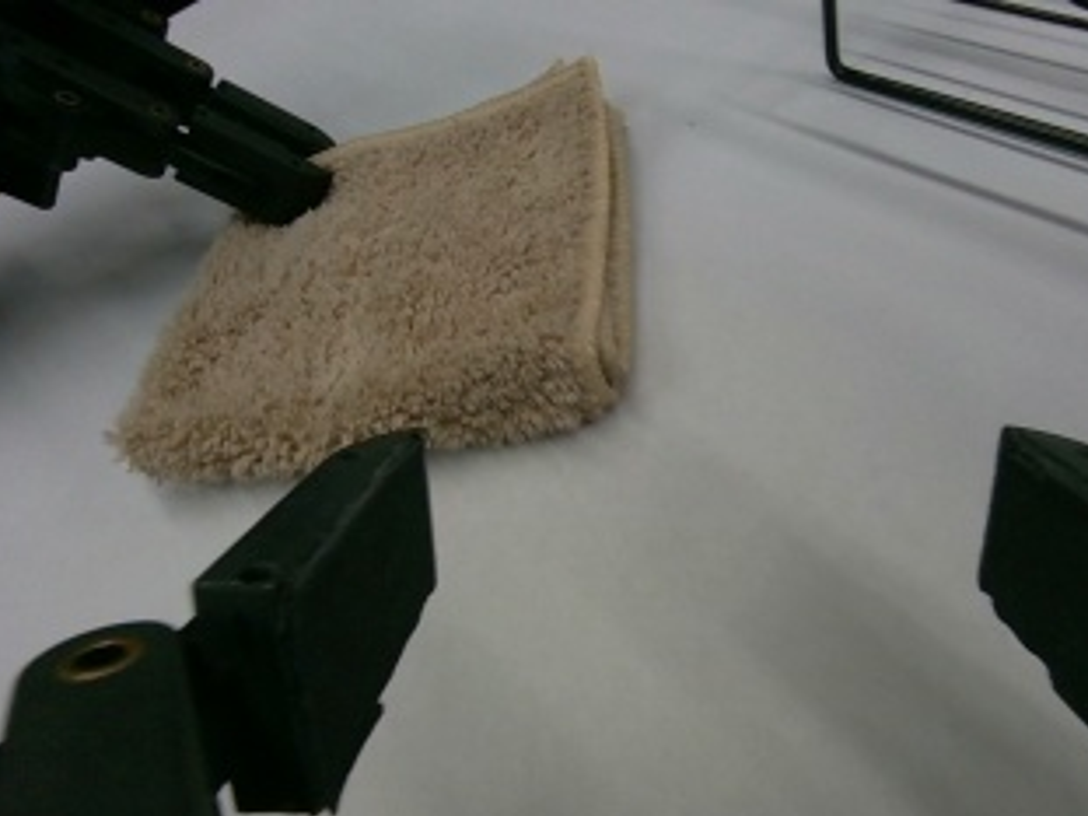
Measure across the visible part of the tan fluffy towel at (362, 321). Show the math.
True span ≈ 14.4 cm
Edges: (126, 408), (628, 224)
Span in the image = √((628 - 126)² + (408 - 224)²) = 535 px
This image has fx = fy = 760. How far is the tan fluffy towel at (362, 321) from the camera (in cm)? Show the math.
Distance from the camera = focal length × true span / span in the image = 760 × 14.4 / 535 = 20.5 cm
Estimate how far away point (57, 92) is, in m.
0.204
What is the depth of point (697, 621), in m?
0.148
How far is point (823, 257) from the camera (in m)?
0.194
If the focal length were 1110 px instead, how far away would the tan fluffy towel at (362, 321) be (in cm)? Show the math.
Distance from the camera = focal length × true span / span in the image = 1110 × 14.4 / 535 = 29.9 cm
